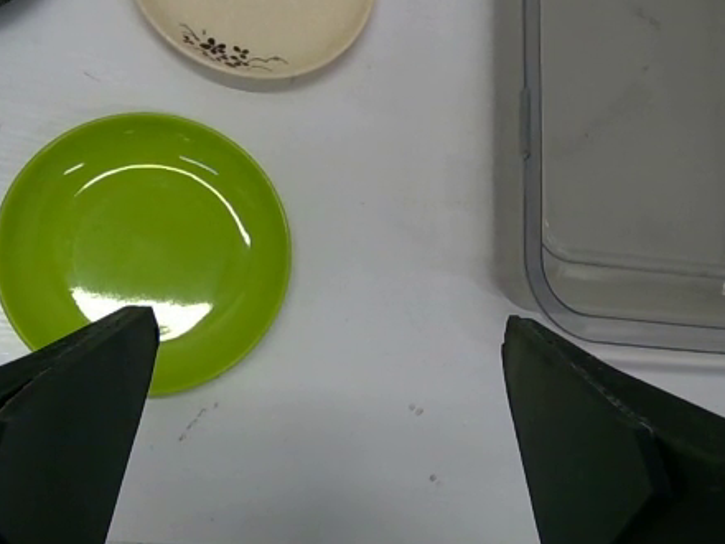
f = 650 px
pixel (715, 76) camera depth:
19.1 in
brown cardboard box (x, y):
Not in the image
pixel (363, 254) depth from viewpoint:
15.2 in
